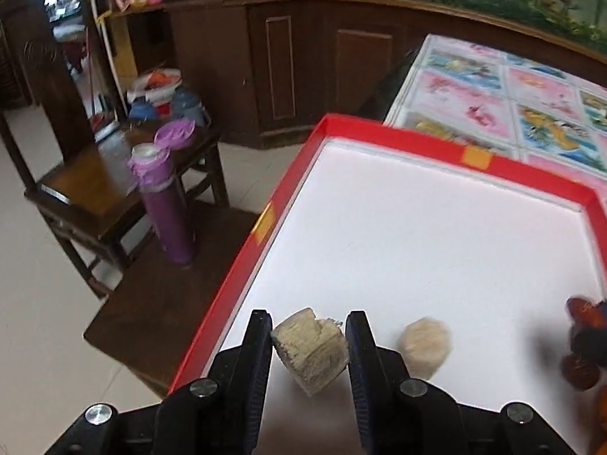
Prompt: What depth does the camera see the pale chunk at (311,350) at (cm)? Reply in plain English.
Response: The pale chunk at (311,350) is at a depth of 10.6 centimeters.

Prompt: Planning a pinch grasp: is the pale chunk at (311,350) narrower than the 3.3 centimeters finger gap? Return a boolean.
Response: true

